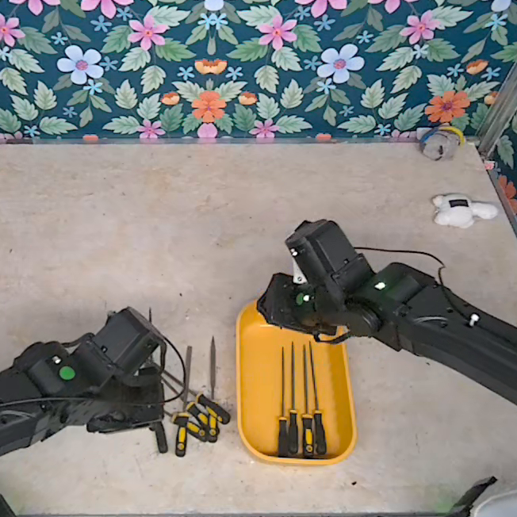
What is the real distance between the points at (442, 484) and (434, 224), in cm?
46.0
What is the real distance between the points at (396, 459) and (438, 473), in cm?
6.0
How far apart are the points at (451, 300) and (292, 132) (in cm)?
72.5
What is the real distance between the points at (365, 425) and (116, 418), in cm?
40.2
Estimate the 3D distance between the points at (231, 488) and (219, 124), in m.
0.706
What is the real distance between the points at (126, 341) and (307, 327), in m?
0.261
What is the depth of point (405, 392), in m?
0.893
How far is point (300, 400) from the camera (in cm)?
88.5
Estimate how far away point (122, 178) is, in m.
1.176
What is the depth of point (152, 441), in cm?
85.0
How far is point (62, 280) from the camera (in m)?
1.028
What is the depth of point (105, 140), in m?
1.268
